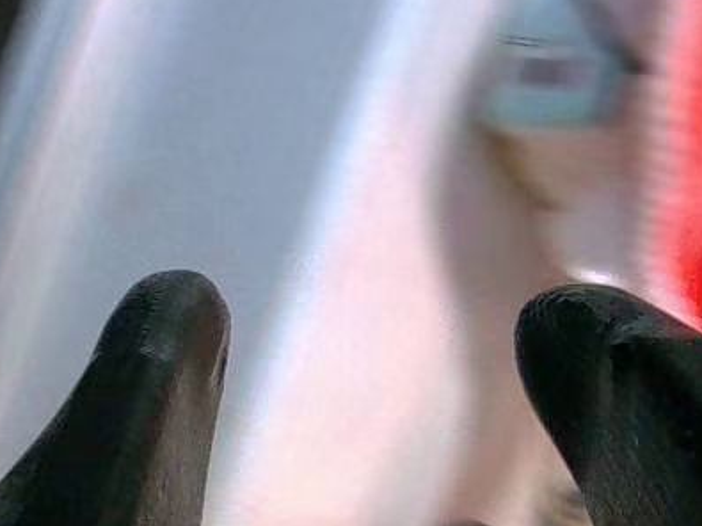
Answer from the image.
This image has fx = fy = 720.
Operator: How far is the spot at pixel (155,368) away from the spot at pixel (589,454) in cm? Reply in plain English.
Robot: Around 5.1 centimeters, point to point.
Operator: distance from the spot at pixel (153,503) to the spot at pixel (596,365) in cm? Reply in plain English.
Robot: Just about 5.0 centimeters.
Operator: In this picture, how far from the camera is the spot at pixel (596,365) in cm? Reply in plain English.
Robot: The spot at pixel (596,365) sits about 8.3 centimeters away.
Operator: camera to the spot at pixel (608,395) distance pls
(in cm) Reply in plain English.
Robot: Its depth is about 8.0 centimeters.
Operator: So how far is the spot at pixel (644,422) from the spot at pixel (608,395) in cm? Reply in plain English.
Robot: The distance is about 0.8 centimeters.
